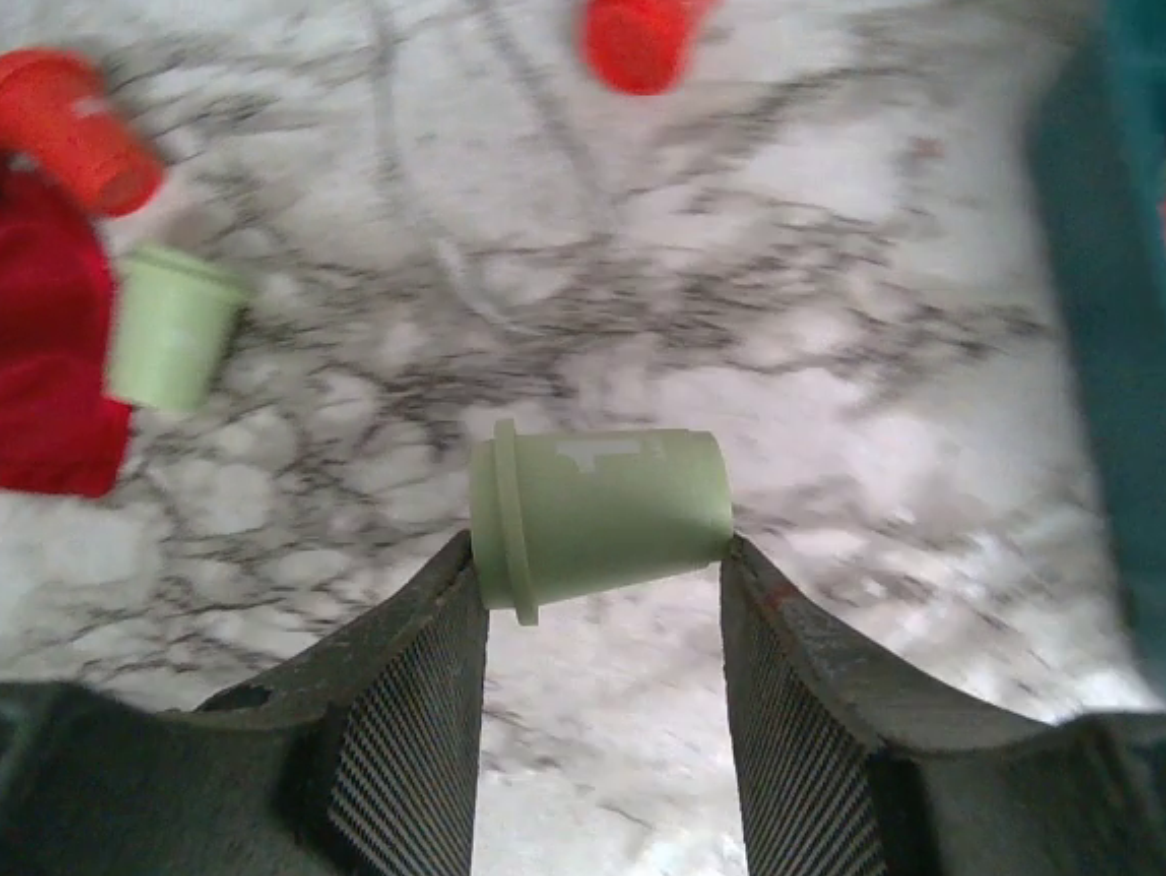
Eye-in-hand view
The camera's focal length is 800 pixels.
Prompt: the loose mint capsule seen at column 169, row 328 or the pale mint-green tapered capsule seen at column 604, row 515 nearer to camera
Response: pale mint-green tapered capsule

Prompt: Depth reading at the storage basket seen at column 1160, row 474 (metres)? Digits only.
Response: 0.197

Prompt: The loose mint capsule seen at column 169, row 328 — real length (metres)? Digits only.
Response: 0.044

